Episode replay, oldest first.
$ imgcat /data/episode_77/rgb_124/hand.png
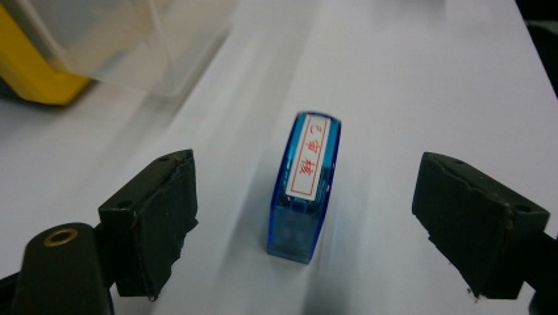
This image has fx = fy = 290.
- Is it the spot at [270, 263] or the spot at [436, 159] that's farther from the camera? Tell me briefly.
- Probably the spot at [270, 263].
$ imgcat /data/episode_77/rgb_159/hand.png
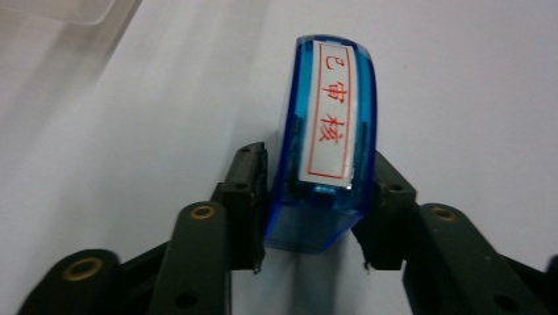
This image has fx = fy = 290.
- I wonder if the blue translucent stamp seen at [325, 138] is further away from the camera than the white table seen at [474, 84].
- No.
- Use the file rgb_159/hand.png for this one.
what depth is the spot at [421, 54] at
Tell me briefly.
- It's 15.4 cm away.
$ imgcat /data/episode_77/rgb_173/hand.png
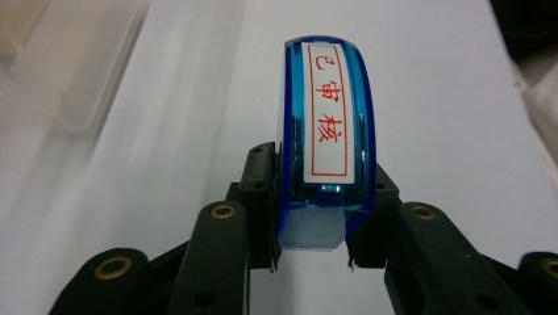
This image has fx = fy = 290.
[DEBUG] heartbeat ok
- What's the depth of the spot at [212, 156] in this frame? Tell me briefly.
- Close to 16.1 cm.
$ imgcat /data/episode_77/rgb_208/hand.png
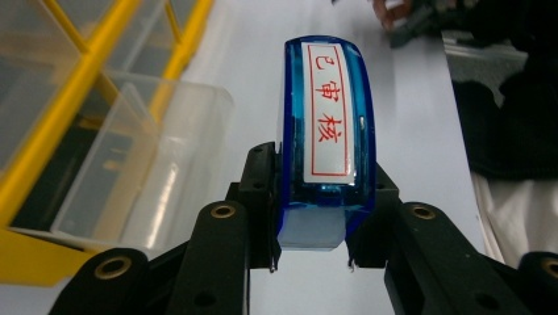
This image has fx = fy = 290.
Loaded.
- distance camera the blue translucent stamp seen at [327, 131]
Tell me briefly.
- 6.1 cm, roughly.
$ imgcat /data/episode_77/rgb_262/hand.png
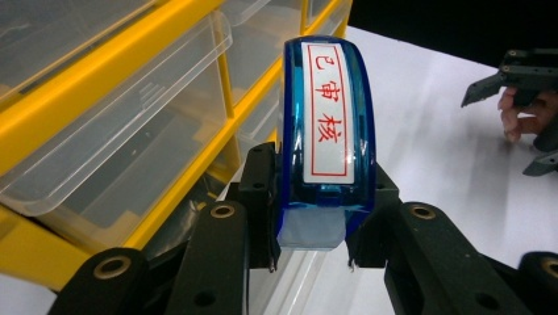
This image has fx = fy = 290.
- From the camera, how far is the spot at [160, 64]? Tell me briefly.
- 11.9 cm, roughly.
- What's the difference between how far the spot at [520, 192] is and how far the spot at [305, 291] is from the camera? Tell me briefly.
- The spot at [520, 192] sits 6.3 cm further back.
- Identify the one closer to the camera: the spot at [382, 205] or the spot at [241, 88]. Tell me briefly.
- The spot at [382, 205] is closer to the camera.
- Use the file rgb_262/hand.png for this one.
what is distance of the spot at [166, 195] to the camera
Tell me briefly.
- The depth is 17.5 cm.
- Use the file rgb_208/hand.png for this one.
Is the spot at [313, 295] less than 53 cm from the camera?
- Yes.
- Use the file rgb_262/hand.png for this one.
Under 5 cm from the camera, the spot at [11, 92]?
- No.
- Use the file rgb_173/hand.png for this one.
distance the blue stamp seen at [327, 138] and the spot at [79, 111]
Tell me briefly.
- The distance is about 16.8 cm.
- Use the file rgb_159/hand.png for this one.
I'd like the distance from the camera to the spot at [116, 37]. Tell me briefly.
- It's about 14.1 cm away.
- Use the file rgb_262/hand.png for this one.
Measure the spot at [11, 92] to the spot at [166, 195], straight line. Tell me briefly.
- I get 10.0 cm.
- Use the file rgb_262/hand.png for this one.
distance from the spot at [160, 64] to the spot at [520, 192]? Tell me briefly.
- Just about 38.8 cm.
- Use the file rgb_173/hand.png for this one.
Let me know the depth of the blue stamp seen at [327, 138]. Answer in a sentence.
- The camera is 5.7 cm from the blue stamp seen at [327, 138].
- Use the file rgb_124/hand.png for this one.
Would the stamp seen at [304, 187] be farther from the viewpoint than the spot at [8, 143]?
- No.
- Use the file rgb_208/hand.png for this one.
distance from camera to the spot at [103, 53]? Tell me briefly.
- Around 20.5 cm.
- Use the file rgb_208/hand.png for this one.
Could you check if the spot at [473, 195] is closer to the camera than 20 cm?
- No.
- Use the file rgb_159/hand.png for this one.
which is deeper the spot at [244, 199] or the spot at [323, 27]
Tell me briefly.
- My answer is the spot at [323, 27].
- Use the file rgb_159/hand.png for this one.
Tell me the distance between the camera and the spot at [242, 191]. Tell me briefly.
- It's about 6.9 cm away.
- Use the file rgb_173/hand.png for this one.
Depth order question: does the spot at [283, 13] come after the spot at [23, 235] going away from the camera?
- Yes.
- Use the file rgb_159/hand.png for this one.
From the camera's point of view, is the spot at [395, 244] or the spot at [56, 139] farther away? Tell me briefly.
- The spot at [56, 139] lies farther out.
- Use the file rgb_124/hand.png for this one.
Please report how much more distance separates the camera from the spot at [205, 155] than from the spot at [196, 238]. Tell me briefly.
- Something like 2.9 cm.
